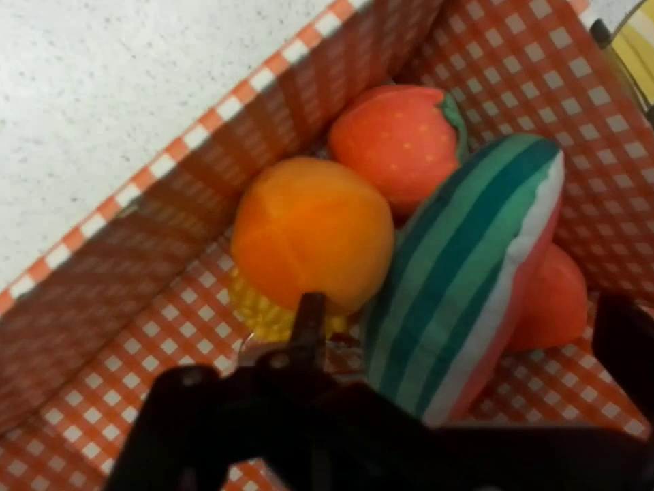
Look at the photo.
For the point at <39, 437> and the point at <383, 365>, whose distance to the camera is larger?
point at <39, 437>
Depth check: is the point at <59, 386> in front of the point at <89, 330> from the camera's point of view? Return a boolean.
False
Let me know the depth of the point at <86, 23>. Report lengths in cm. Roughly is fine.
20
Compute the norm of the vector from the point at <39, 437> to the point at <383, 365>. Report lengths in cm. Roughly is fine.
15
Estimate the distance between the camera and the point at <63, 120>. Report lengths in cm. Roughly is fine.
20
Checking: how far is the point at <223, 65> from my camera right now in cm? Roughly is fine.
21
